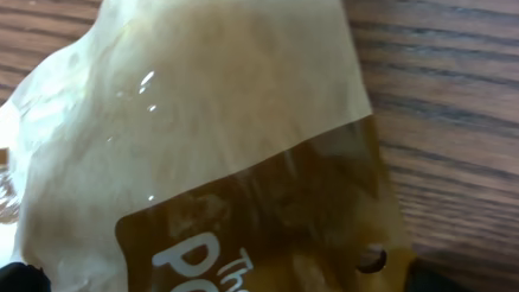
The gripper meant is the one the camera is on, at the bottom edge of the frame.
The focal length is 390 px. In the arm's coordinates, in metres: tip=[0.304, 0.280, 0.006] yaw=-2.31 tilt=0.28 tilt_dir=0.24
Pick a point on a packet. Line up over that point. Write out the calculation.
Packet: at (194, 182)
Spot straight below the gripper: (223, 285)
Gap right in the picture: about -0.008 m
Gap up in the picture: about 0.025 m
Picture right, in the arm's axes = (cos(yaw), sin(yaw)) = (cos(-2.31), sin(-2.31)) = (-0.674, -0.739)
Picture up, in the arm's axes = (-sin(yaw), cos(yaw)) = (0.739, -0.674)
Move = gap right * picture right + gap up * picture up = -0.008 * (-0.674, -0.739) + 0.025 * (0.739, -0.674) = (0.024, -0.011) m
Target = tip + move = (0.304, 0.280) + (0.024, -0.011) = (0.328, 0.269) m
Distance to move = sqrt(0.024^2 + (-0.011)^2) = 0.026 m
Already lined up (within 0.02 m)? 0.026 >= 0.02, so no
